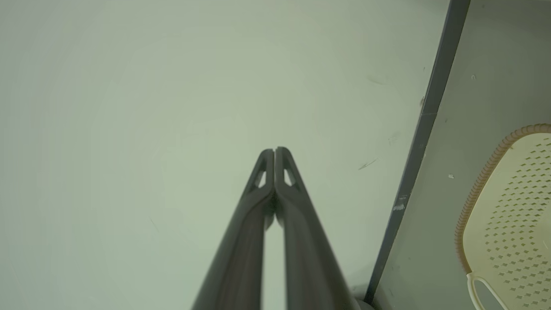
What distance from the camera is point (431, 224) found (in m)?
0.659

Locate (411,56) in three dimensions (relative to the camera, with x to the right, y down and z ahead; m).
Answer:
(0.292, -0.211, 0.544)

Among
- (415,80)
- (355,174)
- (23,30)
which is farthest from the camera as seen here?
(355,174)

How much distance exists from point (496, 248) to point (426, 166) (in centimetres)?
27.5

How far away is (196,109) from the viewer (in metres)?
0.506

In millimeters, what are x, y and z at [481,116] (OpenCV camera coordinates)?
(395, -74, 481)

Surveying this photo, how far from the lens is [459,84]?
518 mm

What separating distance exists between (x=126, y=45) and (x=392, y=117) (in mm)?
586

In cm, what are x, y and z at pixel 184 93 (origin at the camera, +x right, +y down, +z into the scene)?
(-18.2, -12.4, 48.6)

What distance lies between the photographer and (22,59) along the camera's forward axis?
0.391 metres

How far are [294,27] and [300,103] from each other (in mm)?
148

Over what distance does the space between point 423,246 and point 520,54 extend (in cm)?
52.5

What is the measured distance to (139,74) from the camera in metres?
0.450

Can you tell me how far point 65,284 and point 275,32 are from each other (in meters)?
0.908

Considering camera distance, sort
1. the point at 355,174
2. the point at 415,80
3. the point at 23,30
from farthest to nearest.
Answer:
1. the point at 355,174
2. the point at 415,80
3. the point at 23,30

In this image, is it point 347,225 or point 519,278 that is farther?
point 347,225

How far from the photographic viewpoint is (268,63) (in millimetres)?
489

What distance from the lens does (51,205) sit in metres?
0.537

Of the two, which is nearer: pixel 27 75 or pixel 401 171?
pixel 27 75

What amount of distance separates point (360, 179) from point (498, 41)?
0.405m

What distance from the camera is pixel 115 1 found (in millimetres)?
387

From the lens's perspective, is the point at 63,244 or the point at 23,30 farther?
the point at 63,244

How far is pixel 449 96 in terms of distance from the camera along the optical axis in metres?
0.545
